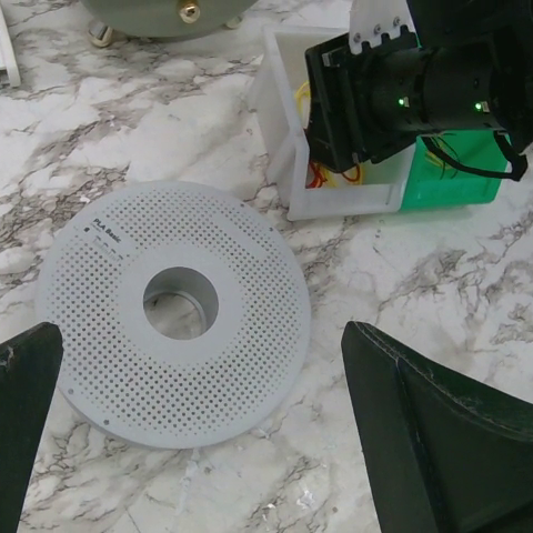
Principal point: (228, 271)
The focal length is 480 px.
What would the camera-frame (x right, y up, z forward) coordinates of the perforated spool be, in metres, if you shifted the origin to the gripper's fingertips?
-0.032, -0.062, 0.172
